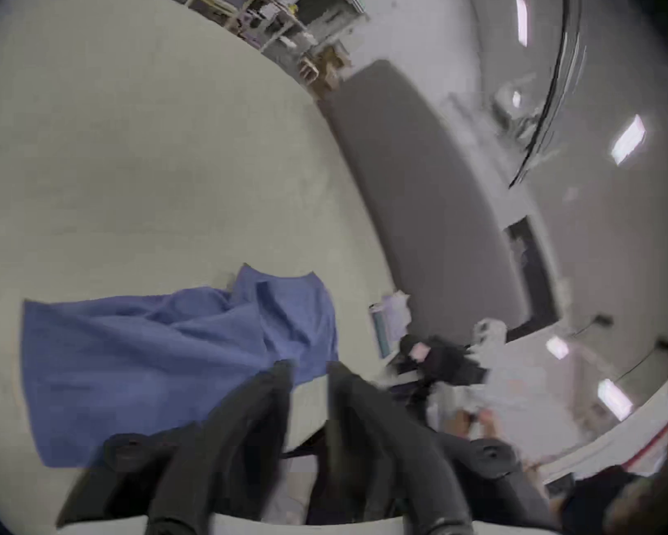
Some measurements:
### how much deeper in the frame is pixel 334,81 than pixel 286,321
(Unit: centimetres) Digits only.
394.2

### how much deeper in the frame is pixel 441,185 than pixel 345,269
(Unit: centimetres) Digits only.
23.0

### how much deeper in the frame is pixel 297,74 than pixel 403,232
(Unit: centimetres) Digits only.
231.2

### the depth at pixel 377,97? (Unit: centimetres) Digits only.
98.4

